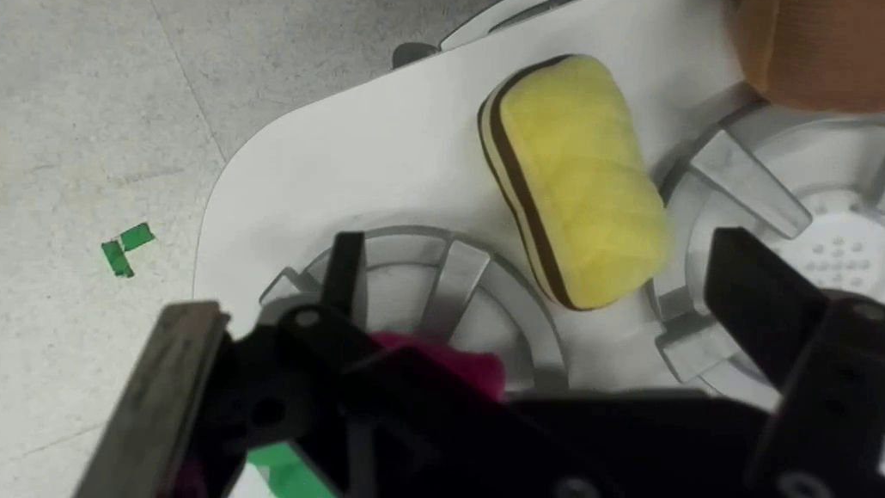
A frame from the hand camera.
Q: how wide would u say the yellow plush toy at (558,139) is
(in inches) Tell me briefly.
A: 1.9 inches
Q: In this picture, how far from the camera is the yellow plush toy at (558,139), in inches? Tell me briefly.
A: Its depth is about 8.4 inches.
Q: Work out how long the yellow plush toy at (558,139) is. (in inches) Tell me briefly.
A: Roughly 3.3 inches.
